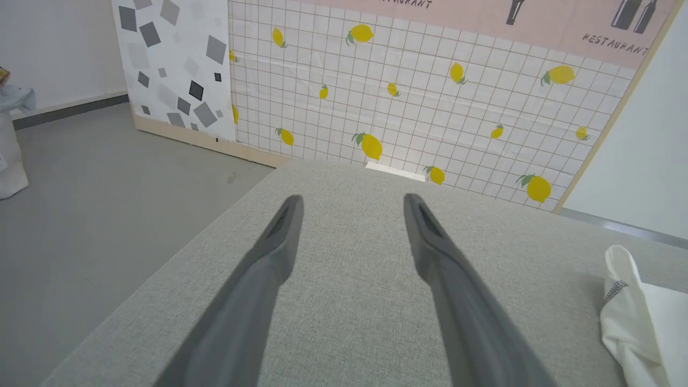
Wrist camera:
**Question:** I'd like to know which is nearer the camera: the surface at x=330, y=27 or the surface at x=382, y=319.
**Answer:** surface at x=382, y=319

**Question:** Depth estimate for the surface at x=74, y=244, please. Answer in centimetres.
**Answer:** 68.6

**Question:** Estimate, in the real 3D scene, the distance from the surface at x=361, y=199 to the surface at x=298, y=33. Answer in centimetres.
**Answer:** 73.1

